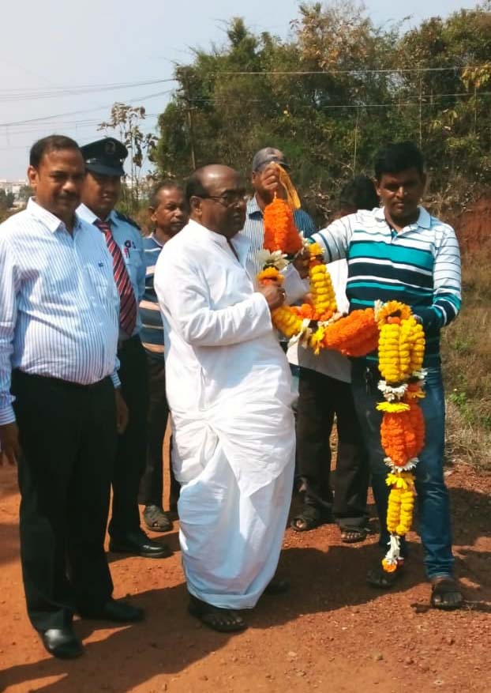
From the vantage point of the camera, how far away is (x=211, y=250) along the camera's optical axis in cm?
389

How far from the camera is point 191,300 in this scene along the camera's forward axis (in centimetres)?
376

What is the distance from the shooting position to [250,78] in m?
21.9

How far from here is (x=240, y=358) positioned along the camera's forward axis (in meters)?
3.90

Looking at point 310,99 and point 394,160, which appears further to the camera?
point 310,99

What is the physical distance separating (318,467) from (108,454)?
1.81 meters

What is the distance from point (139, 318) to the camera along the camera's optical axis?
470 centimetres

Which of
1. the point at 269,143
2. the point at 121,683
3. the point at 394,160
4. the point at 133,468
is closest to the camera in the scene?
the point at 121,683

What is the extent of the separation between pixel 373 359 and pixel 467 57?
58.6ft

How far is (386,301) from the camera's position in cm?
411

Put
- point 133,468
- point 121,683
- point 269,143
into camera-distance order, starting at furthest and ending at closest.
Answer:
point 269,143
point 133,468
point 121,683

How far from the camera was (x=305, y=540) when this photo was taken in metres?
4.98

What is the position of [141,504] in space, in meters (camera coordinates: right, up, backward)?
(-0.72, -1.10, -5.55)

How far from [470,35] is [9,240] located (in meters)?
18.9

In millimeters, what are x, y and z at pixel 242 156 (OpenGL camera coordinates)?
(-74, 5064, -21359)

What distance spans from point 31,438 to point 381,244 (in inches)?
78.7

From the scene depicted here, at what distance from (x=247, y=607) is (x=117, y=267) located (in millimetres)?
1996

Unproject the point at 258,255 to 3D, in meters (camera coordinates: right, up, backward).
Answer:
(0.07, 0.47, -4.13)

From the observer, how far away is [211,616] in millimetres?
3877

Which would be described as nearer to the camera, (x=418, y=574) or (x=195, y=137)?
(x=418, y=574)

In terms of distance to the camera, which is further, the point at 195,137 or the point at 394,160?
the point at 195,137

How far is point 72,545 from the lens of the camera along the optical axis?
3920 millimetres

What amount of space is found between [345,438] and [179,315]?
179 cm
